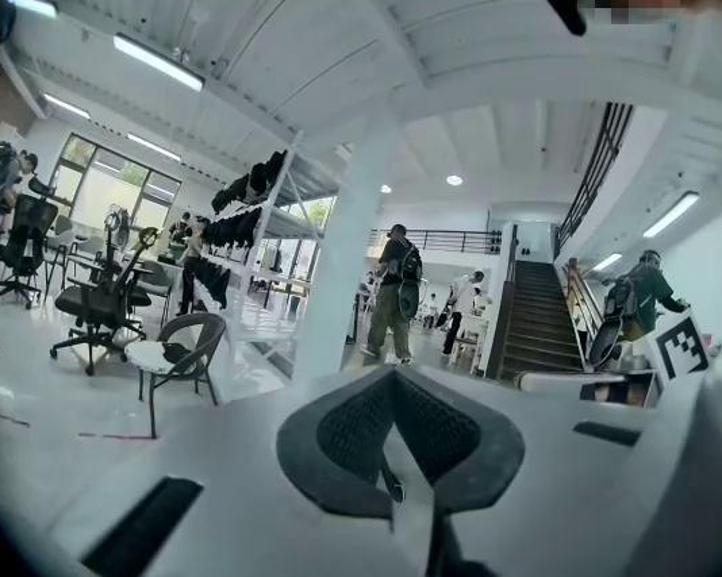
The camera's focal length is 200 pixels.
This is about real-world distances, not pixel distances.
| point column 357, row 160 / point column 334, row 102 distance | 1.02 m |
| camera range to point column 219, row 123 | 2.15 m |
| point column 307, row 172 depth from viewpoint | 1.39 m |
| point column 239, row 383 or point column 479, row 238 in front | point column 239, row 383 |
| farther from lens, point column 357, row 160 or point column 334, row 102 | point column 334, row 102 |
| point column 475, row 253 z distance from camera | 6.03 m |
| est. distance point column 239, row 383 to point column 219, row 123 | 3.37 m |
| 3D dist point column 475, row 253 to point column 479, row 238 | 0.61 m |
